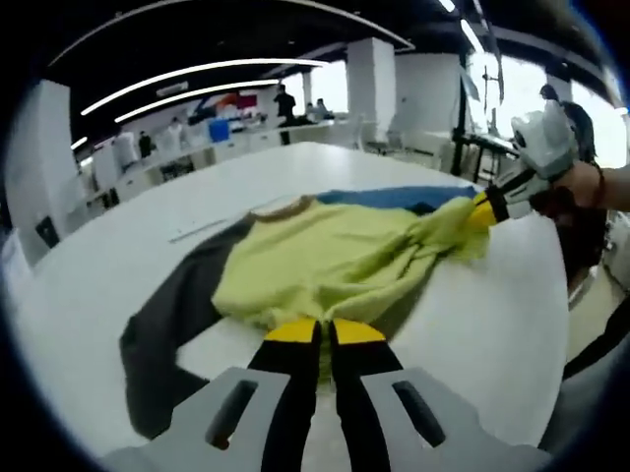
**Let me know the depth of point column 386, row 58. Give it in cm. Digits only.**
307

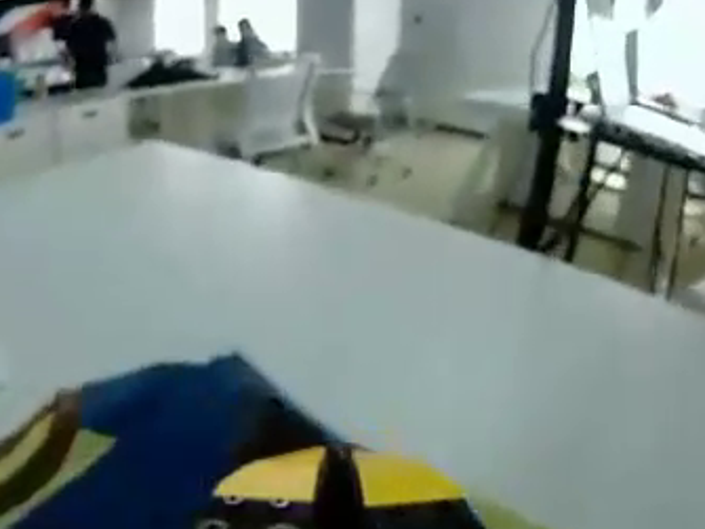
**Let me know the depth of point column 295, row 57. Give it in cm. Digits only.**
220

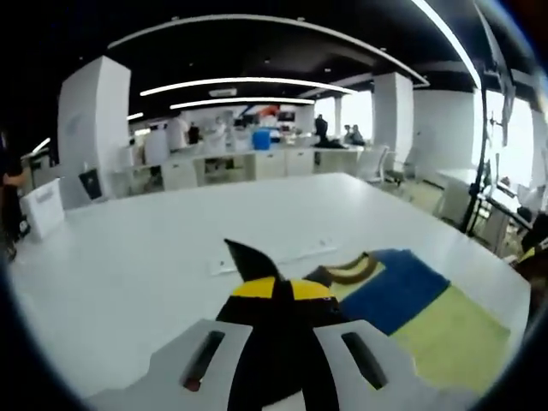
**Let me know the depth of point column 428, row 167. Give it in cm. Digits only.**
337

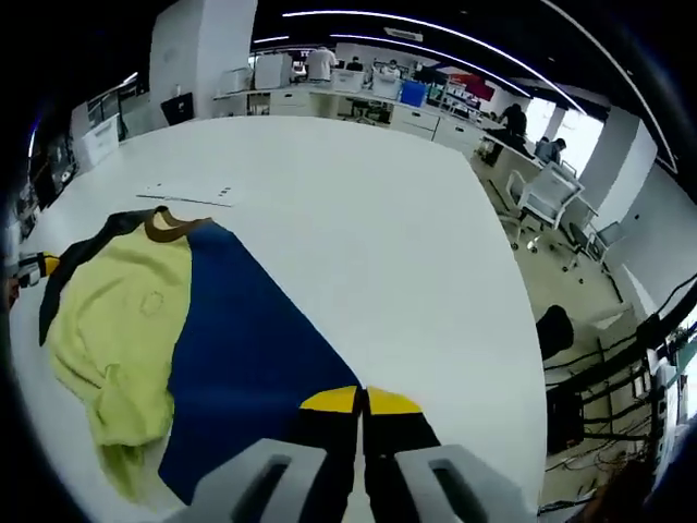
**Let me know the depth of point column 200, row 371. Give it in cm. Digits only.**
14

